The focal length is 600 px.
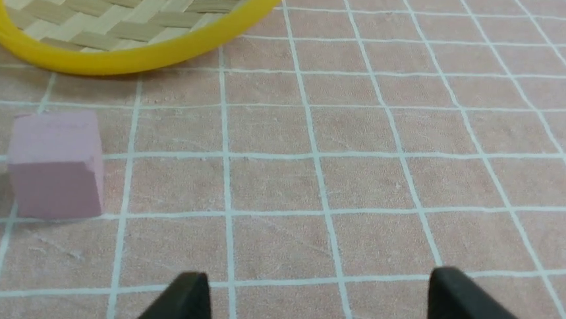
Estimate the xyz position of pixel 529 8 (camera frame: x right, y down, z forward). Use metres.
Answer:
(0.194, -0.119, 0.469)

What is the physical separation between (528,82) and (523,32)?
0.217 ft

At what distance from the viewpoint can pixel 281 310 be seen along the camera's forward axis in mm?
249

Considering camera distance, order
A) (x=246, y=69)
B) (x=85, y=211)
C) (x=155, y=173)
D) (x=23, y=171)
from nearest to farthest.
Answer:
(x=23, y=171), (x=85, y=211), (x=155, y=173), (x=246, y=69)

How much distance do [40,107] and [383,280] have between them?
20.4 centimetres

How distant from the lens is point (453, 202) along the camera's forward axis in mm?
304

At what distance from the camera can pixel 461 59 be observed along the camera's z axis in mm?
405

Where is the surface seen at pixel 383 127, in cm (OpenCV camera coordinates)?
(5.8, -1.9, 34.3)

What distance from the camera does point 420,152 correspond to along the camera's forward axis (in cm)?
33.0

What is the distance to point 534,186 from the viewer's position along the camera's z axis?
0.318 metres

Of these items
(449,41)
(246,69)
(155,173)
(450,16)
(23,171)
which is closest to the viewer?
(23,171)

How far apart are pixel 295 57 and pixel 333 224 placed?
0.470 ft

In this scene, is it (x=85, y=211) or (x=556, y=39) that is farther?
(x=556, y=39)

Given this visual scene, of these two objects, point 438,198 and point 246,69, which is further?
point 246,69

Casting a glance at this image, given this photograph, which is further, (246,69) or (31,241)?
(246,69)

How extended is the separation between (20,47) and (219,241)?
17.6cm

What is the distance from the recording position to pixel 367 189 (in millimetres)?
305

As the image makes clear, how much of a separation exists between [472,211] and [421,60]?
0.135m

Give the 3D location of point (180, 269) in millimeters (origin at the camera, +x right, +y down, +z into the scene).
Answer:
(-44, 47, 259)

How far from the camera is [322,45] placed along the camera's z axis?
0.402 m

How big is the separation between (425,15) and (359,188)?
0.645ft

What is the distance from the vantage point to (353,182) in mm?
308

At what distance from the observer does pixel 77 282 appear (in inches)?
9.84
